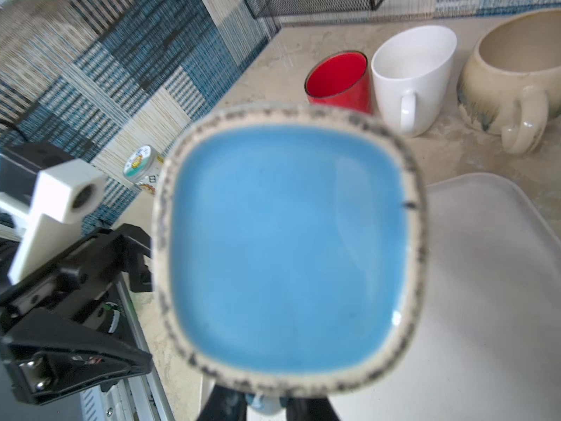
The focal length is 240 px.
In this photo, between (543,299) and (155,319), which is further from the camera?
(155,319)

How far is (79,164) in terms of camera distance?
0.15 m

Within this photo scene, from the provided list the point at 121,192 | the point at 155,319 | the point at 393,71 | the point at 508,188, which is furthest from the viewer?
the point at 121,192

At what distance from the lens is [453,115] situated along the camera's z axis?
331 mm

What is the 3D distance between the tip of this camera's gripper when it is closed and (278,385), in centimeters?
4.6

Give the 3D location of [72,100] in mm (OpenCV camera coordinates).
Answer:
(-453, -224, 483)

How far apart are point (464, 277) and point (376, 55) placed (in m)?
0.25

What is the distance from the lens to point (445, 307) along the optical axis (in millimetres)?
239

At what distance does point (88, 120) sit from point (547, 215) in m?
0.78

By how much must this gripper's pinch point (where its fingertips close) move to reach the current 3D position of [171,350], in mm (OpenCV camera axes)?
(-155, 144, 248)

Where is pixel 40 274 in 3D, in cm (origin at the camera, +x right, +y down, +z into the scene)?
(-17.3, 4.3, 16.0)

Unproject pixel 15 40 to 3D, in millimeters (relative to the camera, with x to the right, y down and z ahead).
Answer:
(-484, -291, 399)

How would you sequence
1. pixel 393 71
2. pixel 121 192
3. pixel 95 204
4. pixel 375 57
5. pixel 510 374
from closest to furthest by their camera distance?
pixel 95 204, pixel 510 374, pixel 375 57, pixel 393 71, pixel 121 192

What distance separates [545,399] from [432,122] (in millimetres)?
273

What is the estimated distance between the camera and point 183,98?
25.04 inches

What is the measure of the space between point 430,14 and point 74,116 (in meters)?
0.76

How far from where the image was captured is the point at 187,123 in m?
0.67

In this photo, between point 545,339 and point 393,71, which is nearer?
point 545,339

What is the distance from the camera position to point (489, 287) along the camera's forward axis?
0.763 ft

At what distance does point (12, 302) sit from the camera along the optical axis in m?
0.14

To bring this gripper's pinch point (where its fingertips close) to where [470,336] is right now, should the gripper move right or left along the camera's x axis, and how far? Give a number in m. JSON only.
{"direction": "right", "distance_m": 0.175}

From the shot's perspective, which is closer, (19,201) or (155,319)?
(19,201)

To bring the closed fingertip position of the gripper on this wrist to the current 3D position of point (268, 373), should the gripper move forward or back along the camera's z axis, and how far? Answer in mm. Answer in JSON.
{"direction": "back", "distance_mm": 43}

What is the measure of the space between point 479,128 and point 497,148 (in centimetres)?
3.4

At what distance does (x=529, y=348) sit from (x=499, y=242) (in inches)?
3.39

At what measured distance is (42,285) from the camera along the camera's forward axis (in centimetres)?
15.8

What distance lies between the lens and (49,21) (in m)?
0.42
